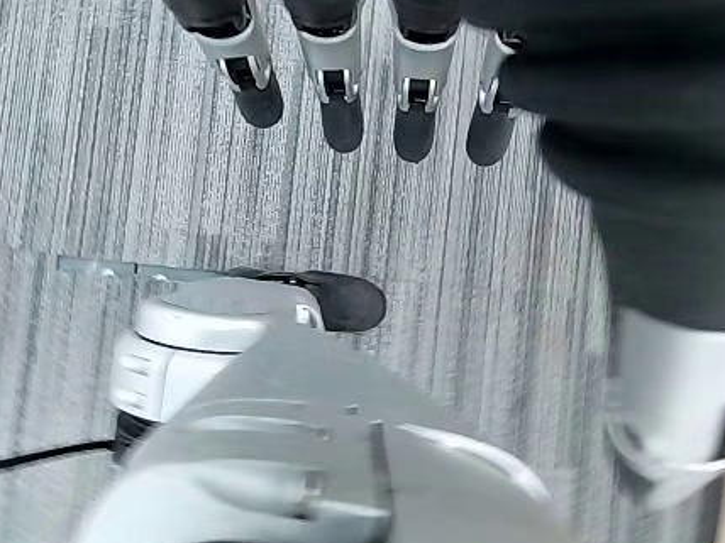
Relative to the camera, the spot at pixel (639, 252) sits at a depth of 3.0 in.
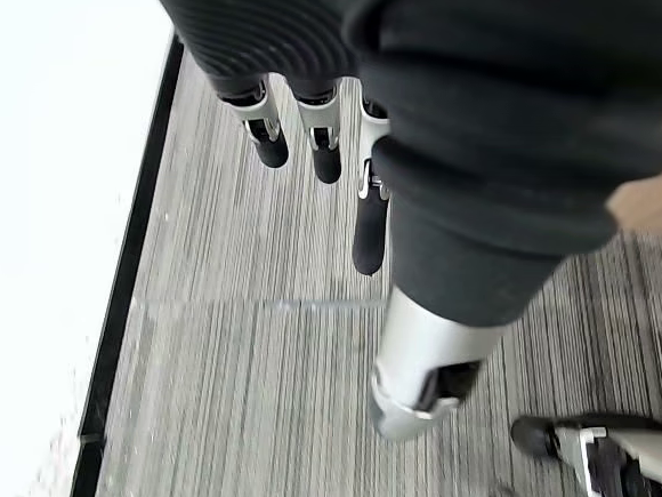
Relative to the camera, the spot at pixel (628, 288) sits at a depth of 18.7 in.
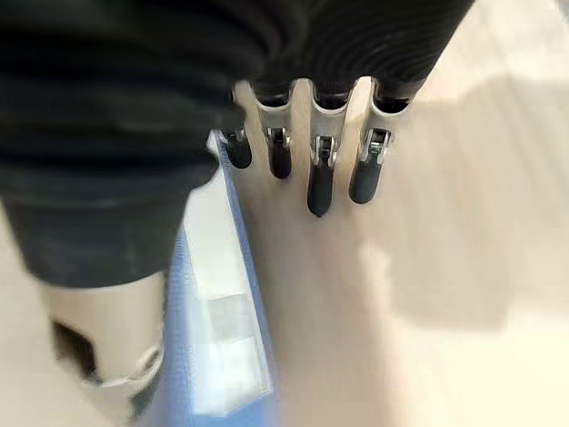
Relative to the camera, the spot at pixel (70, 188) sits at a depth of 2.0 in.
